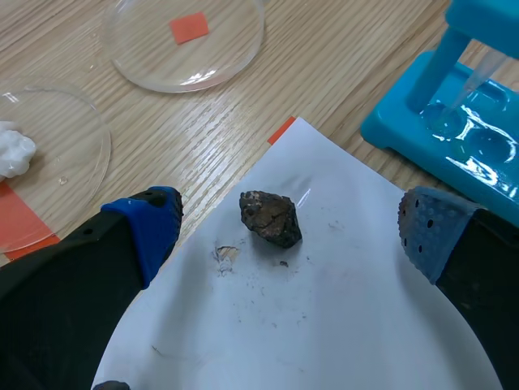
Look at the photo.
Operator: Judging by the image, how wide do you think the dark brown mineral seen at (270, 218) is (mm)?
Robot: Approximately 24 mm.
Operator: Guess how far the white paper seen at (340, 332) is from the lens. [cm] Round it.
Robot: Looks like 12 cm.
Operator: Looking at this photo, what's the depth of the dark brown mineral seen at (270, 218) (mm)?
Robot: I'd say 119 mm.
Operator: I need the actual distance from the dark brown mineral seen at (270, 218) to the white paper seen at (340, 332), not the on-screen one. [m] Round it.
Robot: 0.05 m
